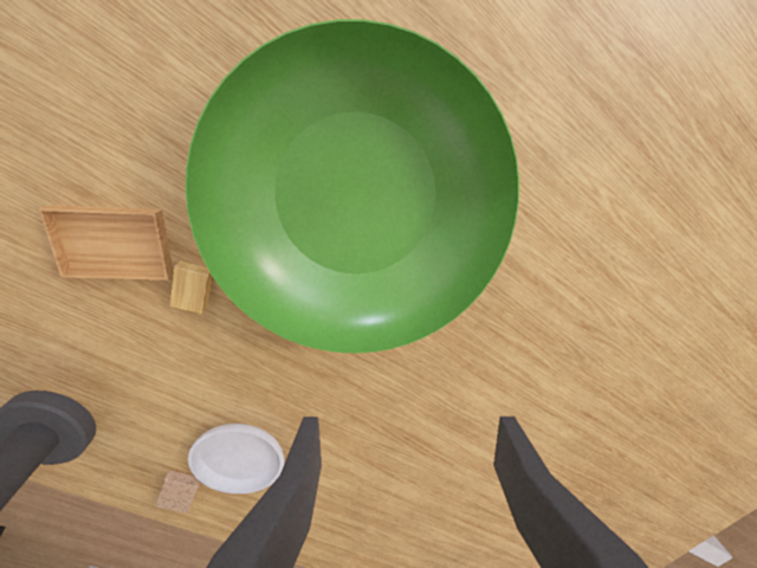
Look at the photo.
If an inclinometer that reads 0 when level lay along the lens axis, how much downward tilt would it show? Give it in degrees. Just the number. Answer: 65
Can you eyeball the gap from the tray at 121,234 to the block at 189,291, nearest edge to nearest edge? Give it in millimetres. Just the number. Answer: 5
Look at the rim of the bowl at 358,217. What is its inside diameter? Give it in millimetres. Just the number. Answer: 234
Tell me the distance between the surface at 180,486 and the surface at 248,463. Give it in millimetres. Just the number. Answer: 85
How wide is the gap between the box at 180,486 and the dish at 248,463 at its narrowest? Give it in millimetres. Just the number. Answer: 14
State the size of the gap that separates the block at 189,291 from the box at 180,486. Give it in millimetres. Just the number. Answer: 237
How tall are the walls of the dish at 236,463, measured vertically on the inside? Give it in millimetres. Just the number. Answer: 13
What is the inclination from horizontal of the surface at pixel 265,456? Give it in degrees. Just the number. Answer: 0
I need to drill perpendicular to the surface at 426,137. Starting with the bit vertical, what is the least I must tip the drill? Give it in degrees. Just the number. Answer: 27
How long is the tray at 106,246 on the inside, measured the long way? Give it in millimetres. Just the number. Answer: 85
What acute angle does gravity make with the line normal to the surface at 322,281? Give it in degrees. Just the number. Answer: 27
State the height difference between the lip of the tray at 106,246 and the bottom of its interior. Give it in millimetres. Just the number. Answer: 11
